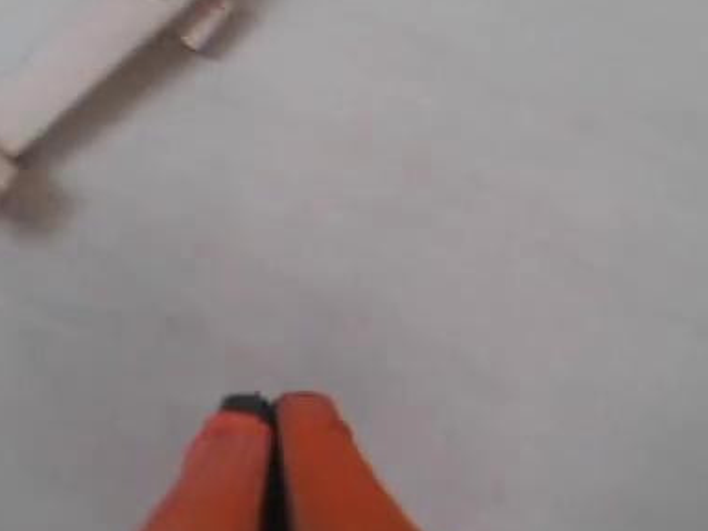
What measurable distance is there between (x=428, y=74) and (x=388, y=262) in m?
0.055

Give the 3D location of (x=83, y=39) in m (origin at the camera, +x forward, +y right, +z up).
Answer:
(0.249, -0.076, 0.064)

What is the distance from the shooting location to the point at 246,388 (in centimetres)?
25.7

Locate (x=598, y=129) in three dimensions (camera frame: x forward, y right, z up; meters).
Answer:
(0.258, 0.068, 0.038)

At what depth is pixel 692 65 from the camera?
0.849ft

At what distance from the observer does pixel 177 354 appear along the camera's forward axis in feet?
0.842

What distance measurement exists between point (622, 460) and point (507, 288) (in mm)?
55

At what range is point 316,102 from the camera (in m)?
0.257

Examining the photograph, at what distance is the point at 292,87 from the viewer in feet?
0.844

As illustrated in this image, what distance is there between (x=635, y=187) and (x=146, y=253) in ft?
0.452

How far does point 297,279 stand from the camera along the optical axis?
0.844 feet

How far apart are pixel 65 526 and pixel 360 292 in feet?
0.348

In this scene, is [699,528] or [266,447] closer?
[266,447]

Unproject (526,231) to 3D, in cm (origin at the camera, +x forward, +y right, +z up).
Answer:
(25.8, 4.8, 1.0)

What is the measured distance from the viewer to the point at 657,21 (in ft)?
0.848

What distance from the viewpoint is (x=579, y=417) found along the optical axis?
0.846 feet

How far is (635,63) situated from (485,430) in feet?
0.361

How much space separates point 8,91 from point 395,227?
0.384 feet

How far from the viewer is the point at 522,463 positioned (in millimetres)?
258

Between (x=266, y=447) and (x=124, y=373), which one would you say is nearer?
(x=266, y=447)

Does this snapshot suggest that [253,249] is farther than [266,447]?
Yes
